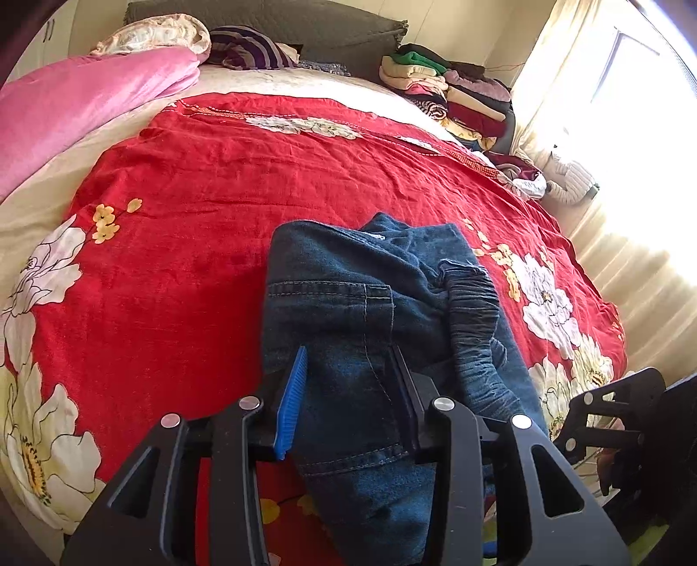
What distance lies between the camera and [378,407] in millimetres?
106

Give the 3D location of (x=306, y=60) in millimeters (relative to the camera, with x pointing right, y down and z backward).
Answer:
(-272, -1548, -1328)

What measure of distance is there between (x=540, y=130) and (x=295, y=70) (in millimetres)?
1619

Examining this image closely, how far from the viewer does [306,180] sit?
0.264 meters

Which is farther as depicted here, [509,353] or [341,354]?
[509,353]

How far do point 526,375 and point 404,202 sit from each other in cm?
23.0

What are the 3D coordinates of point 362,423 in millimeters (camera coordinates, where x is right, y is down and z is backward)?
(7, 57, -102)

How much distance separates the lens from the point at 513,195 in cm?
46.2

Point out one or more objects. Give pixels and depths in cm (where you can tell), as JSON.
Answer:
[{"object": "red flowered bedspread", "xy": [196, 174], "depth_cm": 22.1}, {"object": "pink blanket", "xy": [87, 100]}, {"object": "curtained window", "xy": [610, 131]}, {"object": "ribbed elastic waistband", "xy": [475, 314], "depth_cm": 13.3}]

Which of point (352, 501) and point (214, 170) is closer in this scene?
point (352, 501)

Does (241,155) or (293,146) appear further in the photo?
(293,146)

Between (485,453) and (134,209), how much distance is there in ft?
0.933

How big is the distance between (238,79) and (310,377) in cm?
107.9

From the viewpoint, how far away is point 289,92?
0.638 m

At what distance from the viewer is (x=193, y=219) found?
190 mm

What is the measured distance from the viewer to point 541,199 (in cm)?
131.2

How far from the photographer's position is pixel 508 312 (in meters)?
0.236

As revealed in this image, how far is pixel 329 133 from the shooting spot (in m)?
0.387
